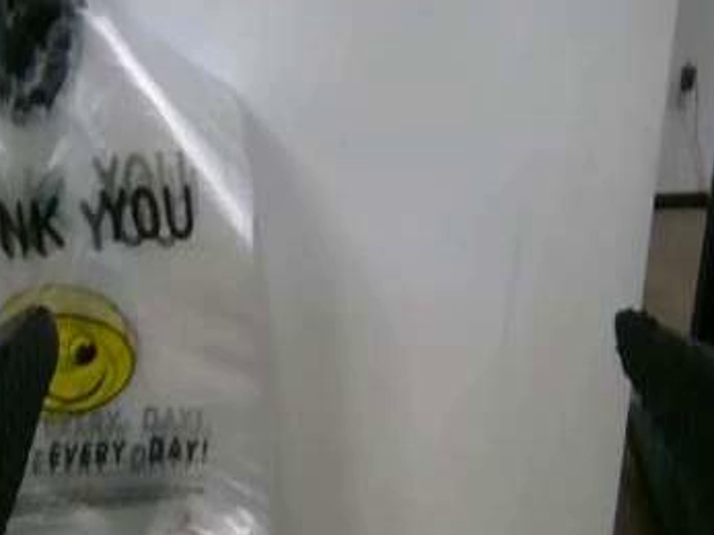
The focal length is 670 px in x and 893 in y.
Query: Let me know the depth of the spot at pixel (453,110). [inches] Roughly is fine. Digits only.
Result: 22
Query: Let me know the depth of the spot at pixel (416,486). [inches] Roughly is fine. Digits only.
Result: 24
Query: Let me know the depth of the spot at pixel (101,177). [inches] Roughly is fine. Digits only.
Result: 19
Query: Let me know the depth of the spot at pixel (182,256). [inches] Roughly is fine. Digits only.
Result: 18
